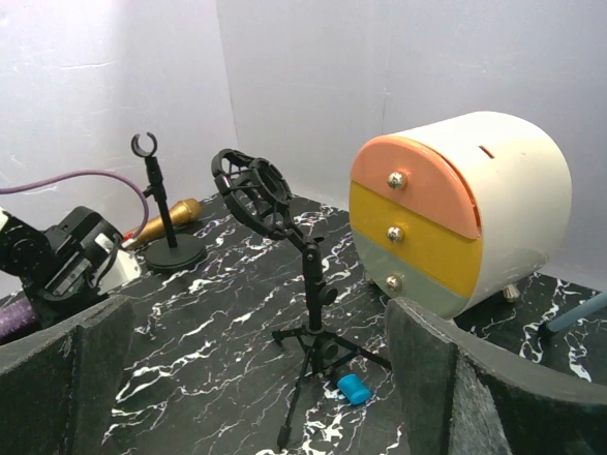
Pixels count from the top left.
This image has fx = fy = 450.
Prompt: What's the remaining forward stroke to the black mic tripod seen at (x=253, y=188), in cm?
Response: 21.8 centimeters

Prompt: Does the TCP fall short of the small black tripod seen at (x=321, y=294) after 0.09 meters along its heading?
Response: yes

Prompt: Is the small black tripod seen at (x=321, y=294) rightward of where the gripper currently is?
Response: yes

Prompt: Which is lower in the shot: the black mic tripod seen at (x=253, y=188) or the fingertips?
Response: the fingertips

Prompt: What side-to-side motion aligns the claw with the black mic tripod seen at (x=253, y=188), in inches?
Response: 0.5 inches left

